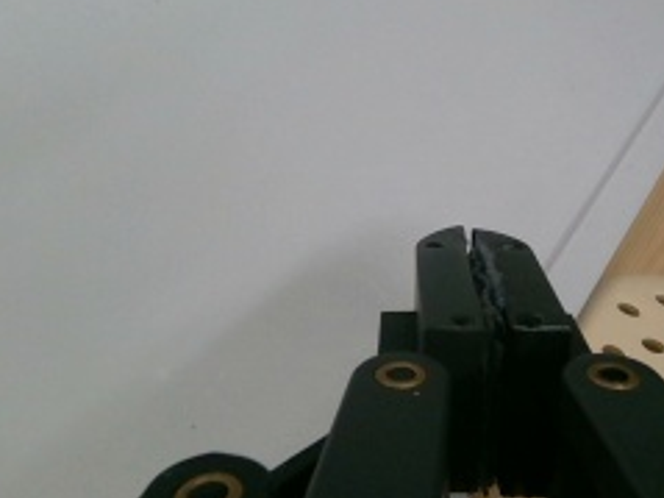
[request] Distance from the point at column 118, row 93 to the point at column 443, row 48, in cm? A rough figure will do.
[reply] 7 centimetres
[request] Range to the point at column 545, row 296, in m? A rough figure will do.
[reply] 0.08 metres
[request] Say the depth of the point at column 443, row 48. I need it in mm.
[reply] 141 millimetres
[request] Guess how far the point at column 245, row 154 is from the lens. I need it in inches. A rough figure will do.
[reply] 5 inches
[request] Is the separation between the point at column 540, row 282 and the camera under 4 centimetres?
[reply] nope
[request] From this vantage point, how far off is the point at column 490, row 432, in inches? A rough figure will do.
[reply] 3 inches
